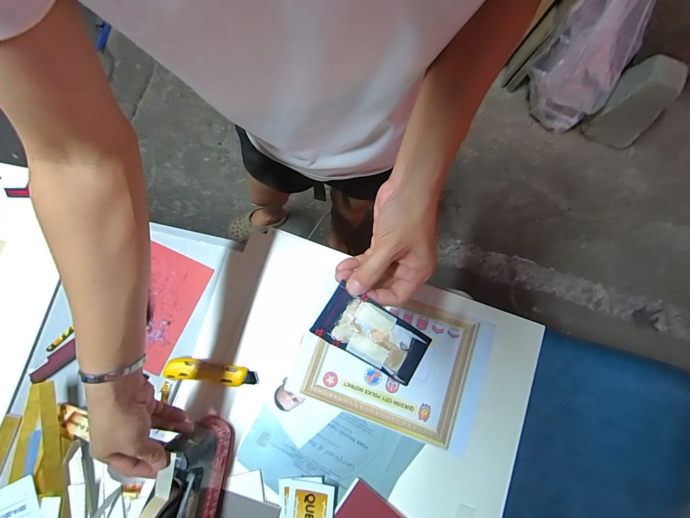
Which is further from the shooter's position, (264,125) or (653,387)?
(653,387)

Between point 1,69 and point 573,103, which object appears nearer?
point 1,69

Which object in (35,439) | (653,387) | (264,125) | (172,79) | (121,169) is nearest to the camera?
(121,169)

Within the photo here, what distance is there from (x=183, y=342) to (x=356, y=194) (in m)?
0.43

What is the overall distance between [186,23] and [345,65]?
0.13 m

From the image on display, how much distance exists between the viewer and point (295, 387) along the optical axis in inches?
20.37

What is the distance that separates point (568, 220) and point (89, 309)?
5.191ft

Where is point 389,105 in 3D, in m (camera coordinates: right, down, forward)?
(0.049, -0.170, 0.354)

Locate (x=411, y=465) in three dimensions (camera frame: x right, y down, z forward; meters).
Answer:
(0.103, 0.320, 0.496)

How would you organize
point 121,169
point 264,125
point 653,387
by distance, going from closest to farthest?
point 121,169
point 264,125
point 653,387

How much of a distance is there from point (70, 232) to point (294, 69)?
24.7 cm

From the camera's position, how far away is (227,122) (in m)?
1.44

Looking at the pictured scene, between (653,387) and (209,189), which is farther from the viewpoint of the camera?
(209,189)

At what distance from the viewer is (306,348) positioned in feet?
1.75

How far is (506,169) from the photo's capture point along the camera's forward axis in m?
1.37

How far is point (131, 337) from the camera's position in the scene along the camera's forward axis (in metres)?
0.34

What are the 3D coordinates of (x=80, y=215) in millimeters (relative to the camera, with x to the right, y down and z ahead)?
(-235, -38, 285)

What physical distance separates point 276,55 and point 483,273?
120.2 centimetres

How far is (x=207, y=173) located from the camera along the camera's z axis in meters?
1.40

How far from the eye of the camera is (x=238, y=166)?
1.39 metres

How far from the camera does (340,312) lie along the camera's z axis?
0.30 meters

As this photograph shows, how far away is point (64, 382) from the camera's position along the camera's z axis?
52.0 centimetres

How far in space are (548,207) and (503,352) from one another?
1.10 meters
